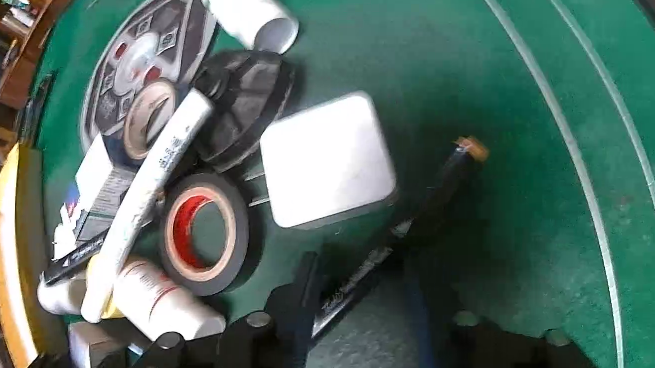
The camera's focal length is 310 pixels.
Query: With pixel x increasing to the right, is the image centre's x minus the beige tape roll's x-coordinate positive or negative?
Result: positive
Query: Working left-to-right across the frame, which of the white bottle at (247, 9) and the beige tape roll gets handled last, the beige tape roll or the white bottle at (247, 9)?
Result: the white bottle
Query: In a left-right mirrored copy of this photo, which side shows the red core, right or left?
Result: right
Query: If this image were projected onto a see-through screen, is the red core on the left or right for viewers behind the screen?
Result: right
